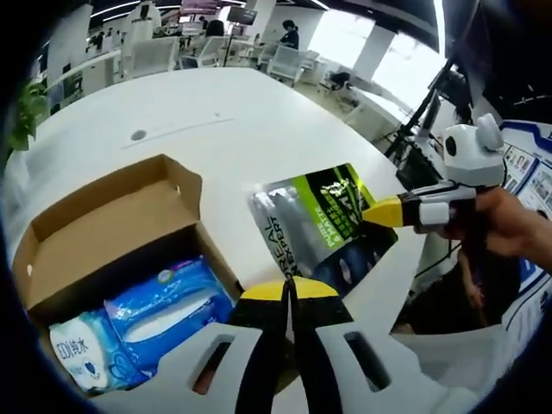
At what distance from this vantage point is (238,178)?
313mm

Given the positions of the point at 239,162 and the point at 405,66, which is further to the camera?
the point at 405,66

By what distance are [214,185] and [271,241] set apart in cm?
18.1

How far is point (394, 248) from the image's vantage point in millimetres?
323

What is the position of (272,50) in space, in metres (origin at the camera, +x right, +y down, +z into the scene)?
(-0.207, -2.646, 2.413)

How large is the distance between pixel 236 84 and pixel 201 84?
0.475 ft

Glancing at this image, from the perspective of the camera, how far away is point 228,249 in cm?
22.9

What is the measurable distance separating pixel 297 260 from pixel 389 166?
574 millimetres

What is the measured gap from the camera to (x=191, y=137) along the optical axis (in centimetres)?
34.0

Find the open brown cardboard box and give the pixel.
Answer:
(112,220)

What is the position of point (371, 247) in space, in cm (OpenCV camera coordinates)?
(9.7, 5.2, 18.2)

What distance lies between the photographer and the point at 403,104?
3.366 meters

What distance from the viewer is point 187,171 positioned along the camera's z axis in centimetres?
15.5

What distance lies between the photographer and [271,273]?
22.7 cm

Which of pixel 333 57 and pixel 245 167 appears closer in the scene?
pixel 245 167

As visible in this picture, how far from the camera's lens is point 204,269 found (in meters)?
0.150

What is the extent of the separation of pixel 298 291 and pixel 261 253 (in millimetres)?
159
